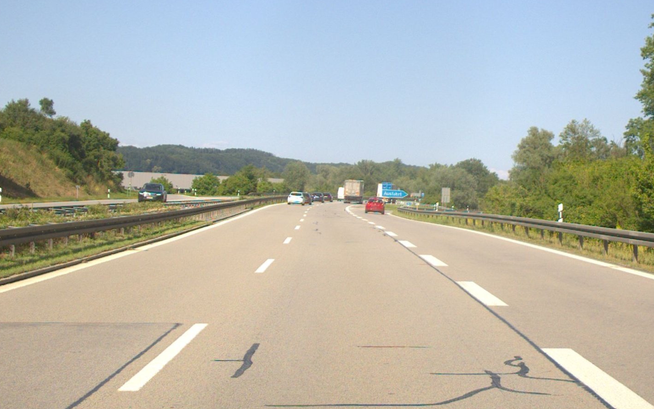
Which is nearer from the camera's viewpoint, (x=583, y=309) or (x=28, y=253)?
(x=583, y=309)

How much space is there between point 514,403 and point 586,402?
53cm

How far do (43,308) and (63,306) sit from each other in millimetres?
485

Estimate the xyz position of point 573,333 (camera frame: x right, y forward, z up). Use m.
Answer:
(2.72, 17.36, -1.41)

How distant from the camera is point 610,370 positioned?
44.8 feet

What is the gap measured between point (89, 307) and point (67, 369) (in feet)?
23.3

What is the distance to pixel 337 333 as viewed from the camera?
1706 centimetres

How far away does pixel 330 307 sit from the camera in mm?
21089

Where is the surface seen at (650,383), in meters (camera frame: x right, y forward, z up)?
(2.63, 12.76, -1.44)

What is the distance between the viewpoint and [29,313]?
1936cm

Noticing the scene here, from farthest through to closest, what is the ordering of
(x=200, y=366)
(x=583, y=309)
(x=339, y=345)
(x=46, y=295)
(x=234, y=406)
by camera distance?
1. (x=46, y=295)
2. (x=583, y=309)
3. (x=339, y=345)
4. (x=200, y=366)
5. (x=234, y=406)

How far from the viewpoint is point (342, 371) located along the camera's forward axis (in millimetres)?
13541

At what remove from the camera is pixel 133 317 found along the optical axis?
61.9 ft

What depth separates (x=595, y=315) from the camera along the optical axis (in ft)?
65.2

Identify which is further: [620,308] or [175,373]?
[620,308]

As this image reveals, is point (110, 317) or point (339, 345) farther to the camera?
point (110, 317)

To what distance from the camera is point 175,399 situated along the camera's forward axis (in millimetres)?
11657

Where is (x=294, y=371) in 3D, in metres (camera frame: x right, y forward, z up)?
(-0.27, 13.46, -1.42)

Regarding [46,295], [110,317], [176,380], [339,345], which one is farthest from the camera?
[46,295]

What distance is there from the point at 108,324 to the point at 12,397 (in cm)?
641

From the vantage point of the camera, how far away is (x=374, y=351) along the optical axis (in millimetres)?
15133

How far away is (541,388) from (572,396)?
55 cm

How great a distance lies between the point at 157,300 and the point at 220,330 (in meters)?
4.43
